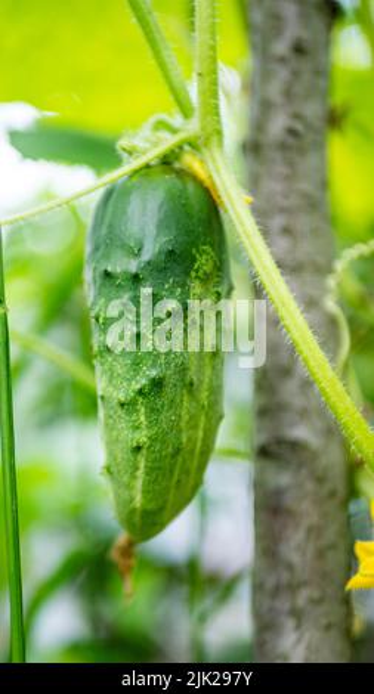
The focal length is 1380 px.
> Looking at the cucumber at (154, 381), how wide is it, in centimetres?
3.6 centimetres.
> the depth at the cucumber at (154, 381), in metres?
0.378 metres.
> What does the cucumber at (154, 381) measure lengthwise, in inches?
4.1 inches.
